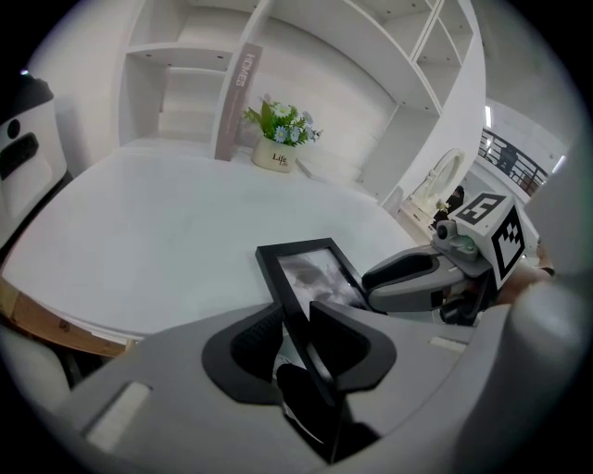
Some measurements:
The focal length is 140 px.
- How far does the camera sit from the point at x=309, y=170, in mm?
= 471
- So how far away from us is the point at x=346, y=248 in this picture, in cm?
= 24
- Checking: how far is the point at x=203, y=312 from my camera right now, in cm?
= 9
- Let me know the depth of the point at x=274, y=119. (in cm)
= 29
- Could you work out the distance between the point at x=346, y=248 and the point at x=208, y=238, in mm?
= 211
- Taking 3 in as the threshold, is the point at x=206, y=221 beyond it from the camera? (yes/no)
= yes
